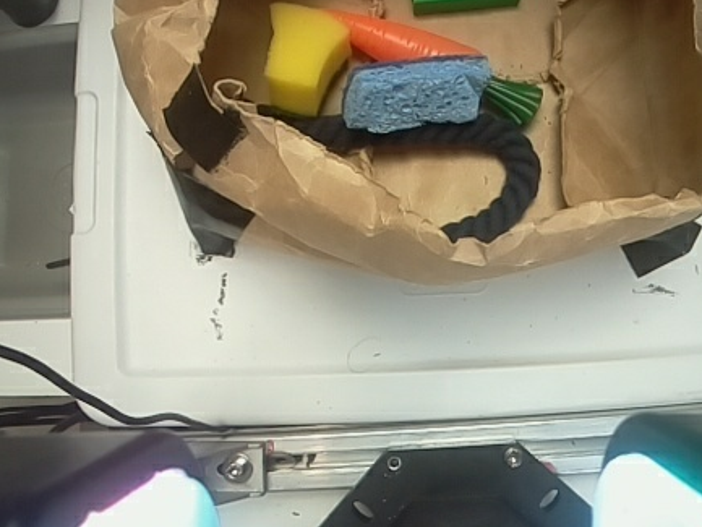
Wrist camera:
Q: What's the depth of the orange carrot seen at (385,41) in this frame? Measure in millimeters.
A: 281 millimeters.
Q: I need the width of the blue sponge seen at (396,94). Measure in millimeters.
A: 30 millimeters.
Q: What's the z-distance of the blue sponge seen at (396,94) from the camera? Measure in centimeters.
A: 25.4 centimeters.
